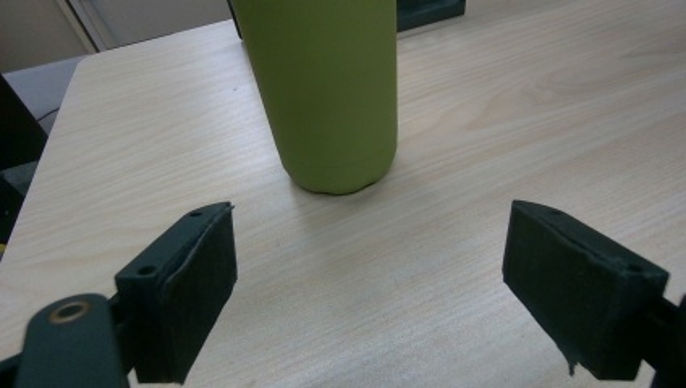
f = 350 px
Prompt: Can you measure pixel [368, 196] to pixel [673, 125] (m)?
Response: 0.191

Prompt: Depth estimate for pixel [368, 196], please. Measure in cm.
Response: 19.7

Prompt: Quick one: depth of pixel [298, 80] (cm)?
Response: 15.3

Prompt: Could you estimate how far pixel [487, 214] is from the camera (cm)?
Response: 17.8

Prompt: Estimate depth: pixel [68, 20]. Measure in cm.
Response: 126.6

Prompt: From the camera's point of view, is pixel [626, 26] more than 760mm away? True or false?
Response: false

